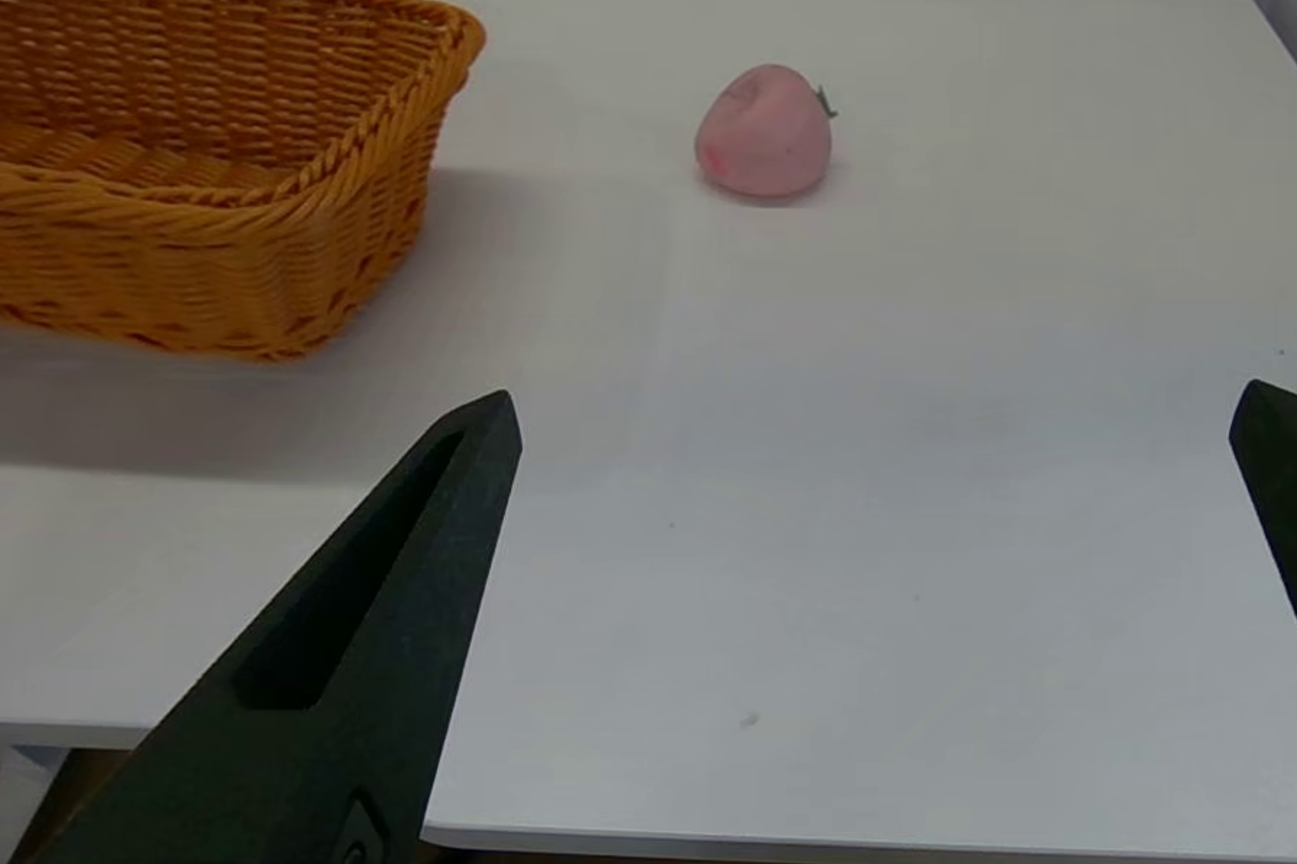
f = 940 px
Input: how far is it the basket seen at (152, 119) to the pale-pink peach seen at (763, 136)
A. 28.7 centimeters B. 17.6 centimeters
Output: A
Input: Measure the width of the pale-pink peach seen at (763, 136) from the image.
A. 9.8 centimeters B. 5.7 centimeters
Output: B
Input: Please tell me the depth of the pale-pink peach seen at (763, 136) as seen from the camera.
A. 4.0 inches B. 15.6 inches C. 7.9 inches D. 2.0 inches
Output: B
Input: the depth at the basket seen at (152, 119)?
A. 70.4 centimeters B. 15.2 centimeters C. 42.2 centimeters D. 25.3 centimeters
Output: C
